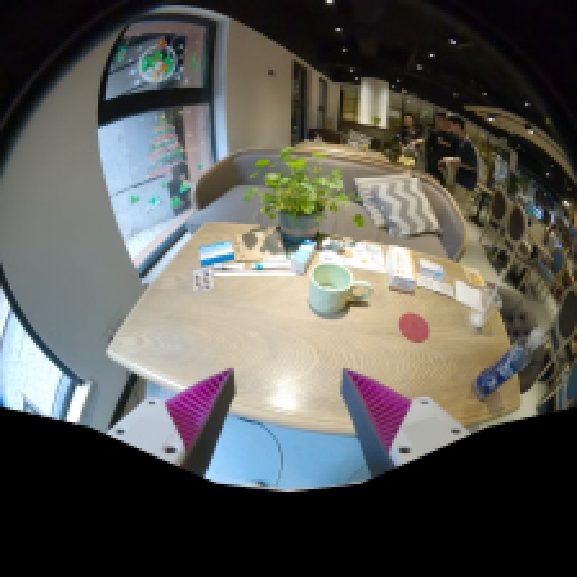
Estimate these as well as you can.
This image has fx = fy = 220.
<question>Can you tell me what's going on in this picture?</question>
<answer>A gripper with two pink-ridged fingers faces a wooden table in a café-like room, with a mug, a leafy plant, a bottle and various small items on it.</answer>
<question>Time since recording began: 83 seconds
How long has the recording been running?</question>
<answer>83 seconds</answer>
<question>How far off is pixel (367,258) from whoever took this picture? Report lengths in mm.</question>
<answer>698</answer>
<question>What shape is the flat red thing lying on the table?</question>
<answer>Round</answer>
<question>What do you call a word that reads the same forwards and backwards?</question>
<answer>A palindrome</answer>
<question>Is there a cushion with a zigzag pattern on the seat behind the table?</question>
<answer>Yes, a grey and white zigzag cushion is resting there.</answer>
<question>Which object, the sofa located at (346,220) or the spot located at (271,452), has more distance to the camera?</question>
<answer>sofa</answer>
